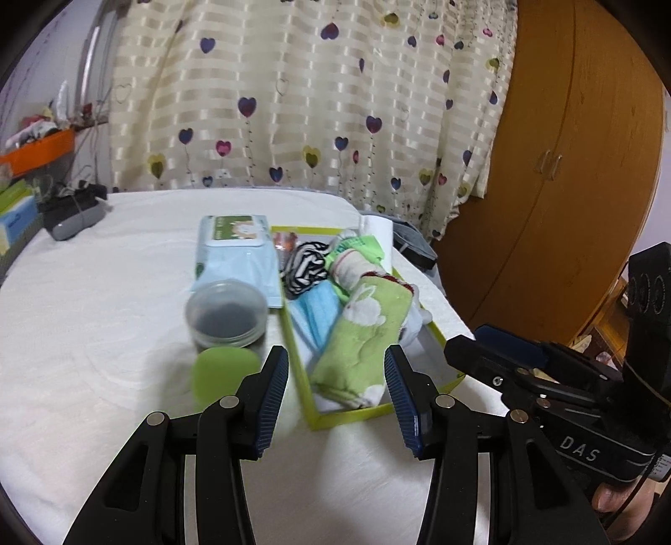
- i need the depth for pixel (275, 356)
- About 10.8 cm.
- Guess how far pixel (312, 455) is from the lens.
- About 16.5 cm.
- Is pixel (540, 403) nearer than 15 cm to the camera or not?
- Yes.
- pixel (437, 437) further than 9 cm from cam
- No.
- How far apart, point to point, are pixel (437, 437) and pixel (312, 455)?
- About 14.0 cm.
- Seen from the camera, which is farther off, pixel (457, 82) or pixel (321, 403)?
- Pixel (457, 82).
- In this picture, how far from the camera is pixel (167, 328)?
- About 22.3 cm.
